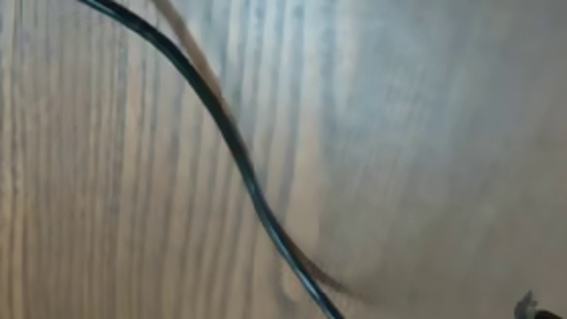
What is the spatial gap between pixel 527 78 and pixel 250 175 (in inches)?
4.19

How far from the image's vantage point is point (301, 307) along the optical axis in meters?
0.301

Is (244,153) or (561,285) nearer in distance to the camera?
(244,153)

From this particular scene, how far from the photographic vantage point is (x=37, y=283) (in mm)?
282

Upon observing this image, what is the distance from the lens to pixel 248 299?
0.970 ft

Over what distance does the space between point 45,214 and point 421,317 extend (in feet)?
0.559

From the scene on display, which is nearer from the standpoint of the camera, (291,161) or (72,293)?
(291,161)

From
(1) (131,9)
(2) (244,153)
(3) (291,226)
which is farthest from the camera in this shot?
(3) (291,226)

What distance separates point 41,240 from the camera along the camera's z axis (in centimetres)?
26.9

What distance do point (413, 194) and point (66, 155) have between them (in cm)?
13.8

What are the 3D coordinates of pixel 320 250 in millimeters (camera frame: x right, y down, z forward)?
(14, 38, 284)

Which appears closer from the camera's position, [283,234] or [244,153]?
[244,153]

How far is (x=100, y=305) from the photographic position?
0.291 metres

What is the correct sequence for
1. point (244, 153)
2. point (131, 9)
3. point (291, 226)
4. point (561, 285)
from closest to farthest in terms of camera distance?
point (131, 9) < point (244, 153) < point (291, 226) < point (561, 285)

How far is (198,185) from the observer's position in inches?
10.29

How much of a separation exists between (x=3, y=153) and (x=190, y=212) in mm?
78

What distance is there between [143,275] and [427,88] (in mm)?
140

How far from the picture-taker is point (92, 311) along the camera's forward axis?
0.962 ft

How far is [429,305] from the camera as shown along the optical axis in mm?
306

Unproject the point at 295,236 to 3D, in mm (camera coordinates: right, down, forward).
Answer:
(4, 31, 279)

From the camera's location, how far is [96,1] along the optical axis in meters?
0.215

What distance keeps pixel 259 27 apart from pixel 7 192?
12.1 cm

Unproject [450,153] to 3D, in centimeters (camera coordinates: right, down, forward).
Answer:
(6.2, -0.3, 26.4)
